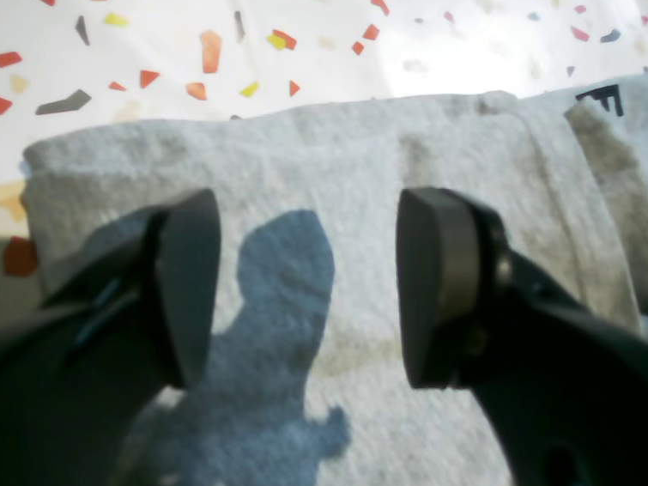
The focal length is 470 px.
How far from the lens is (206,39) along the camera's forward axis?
7.96 inches

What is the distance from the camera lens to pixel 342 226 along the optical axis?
166 millimetres

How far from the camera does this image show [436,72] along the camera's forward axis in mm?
238

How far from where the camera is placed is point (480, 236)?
0.279ft

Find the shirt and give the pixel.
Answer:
(535, 242)

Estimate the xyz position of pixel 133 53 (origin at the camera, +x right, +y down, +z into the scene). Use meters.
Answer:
(-0.077, -0.077, 0.190)

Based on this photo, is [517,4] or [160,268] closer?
[160,268]

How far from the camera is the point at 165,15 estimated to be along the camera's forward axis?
0.199 meters

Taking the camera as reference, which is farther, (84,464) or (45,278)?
(45,278)

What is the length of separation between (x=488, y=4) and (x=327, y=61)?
0.111 m

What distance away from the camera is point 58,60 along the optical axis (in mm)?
180

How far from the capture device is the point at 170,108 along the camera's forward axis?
18.9cm

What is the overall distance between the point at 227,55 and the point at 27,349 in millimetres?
171

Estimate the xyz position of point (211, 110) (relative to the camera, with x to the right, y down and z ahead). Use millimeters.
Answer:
(-47, -55, 194)

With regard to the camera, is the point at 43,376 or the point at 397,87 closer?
the point at 43,376

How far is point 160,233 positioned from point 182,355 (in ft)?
0.082

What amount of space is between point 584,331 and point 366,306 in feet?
0.314

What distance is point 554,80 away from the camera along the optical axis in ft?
0.867
